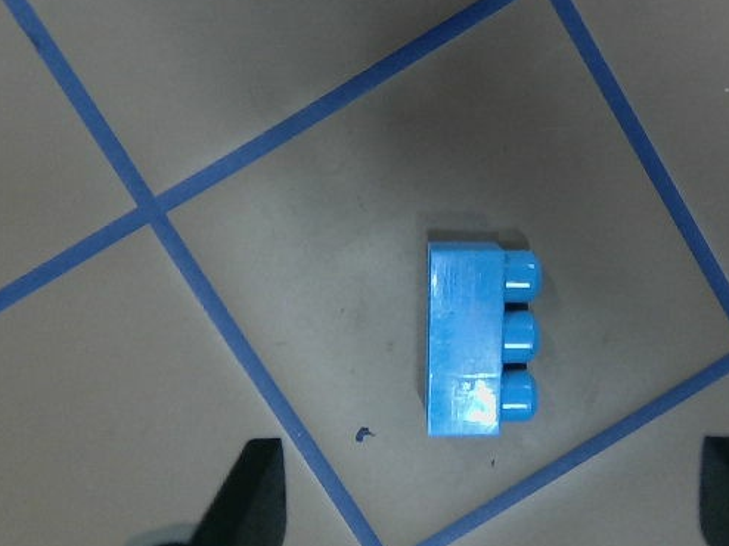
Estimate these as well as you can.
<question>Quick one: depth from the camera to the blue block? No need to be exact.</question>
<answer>Approximately 0.34 m.</answer>
